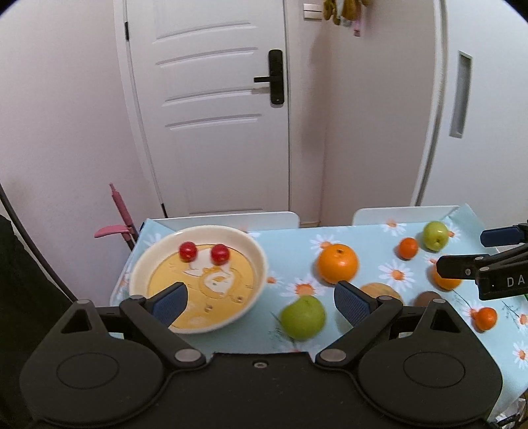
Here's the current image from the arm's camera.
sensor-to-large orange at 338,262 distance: 13 inches
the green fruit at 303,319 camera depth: 10 inches
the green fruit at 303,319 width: 2 inches
